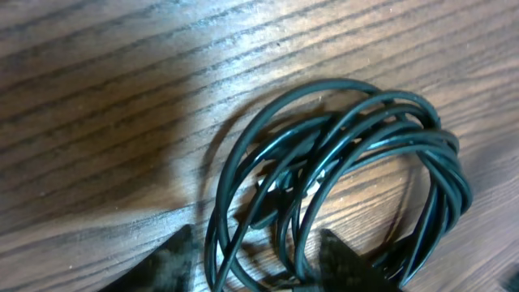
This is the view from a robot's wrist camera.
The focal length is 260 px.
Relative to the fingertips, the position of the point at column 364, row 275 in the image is lower.
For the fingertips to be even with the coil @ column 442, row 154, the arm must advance 4 cm.
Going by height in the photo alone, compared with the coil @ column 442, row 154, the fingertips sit lower.
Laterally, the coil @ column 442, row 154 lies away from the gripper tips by 9 cm to the right.
